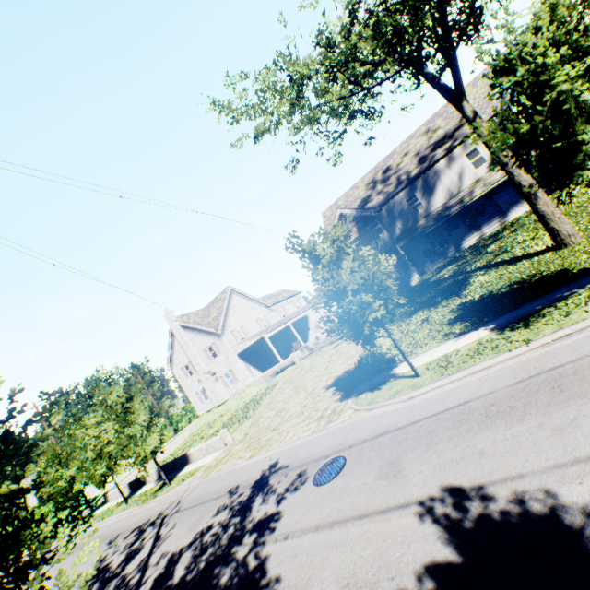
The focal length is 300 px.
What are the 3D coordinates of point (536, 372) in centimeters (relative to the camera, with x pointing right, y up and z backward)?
(536, -173, -654)

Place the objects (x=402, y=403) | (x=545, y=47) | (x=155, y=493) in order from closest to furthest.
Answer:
(x=545, y=47) < (x=402, y=403) < (x=155, y=493)

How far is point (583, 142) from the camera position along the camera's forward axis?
6285 millimetres

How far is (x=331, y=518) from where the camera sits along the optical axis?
20.6 ft

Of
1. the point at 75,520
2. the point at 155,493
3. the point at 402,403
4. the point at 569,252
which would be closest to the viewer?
the point at 75,520

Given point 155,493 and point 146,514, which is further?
point 155,493

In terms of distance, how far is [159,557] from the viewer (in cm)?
978

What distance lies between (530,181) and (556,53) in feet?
22.1

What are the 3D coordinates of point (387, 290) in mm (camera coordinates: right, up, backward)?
(3069, 137, -9773)

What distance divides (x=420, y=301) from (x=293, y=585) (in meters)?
15.3

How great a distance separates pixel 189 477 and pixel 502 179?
27.6m

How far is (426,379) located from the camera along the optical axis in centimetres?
945

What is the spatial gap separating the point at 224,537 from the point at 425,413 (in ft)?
21.7

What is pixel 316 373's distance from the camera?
19828 millimetres

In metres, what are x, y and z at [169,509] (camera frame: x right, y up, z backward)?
(-5.97, -10.17, -13.99)

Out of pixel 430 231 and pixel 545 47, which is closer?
pixel 545 47

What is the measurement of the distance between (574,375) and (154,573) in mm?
12327

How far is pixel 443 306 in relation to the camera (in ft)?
48.9

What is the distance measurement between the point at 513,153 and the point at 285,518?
36.1 feet

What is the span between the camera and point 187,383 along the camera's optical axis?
36.2m

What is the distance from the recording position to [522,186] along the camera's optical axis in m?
12.2

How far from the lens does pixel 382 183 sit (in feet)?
88.1

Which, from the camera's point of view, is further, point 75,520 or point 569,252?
point 569,252
